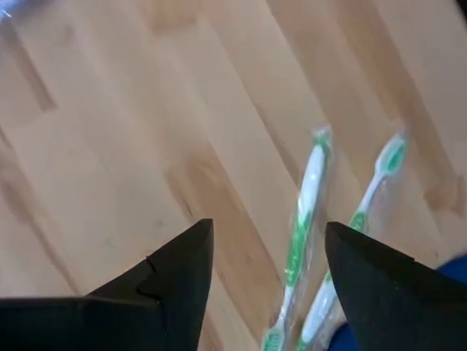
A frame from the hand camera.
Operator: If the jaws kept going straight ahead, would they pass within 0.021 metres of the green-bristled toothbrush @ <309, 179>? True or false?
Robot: false
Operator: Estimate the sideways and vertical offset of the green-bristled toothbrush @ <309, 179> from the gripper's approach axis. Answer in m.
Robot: 0.042 metres to the right, then 0.030 metres down
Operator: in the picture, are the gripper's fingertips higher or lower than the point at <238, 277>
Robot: higher
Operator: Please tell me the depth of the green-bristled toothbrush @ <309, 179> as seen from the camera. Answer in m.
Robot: ~0.246 metres
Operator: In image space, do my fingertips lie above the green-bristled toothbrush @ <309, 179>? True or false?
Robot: false
